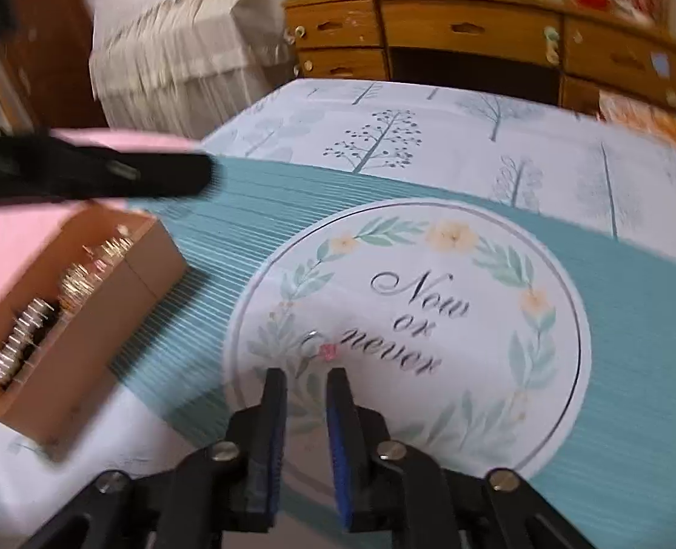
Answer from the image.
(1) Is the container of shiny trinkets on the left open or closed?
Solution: Open
(2) Check: point (x=256, y=388) nearer than 7.9 cm to camera? (yes/no)
Solution: No
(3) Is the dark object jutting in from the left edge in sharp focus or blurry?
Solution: Blurry
(4) Checking: how far is point (x=478, y=369) from my camera right now? Give it in cm.
Solution: 16.6 cm
(5) dist point (x=206, y=102) to point (x=478, y=369)? Give it in cm.
Solution: 151.7 cm
(6) Say the depth of the point at (x=325, y=350). Give it in cm.
Solution: 19.0 cm
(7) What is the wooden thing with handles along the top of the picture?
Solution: A piece of furniture with drawers
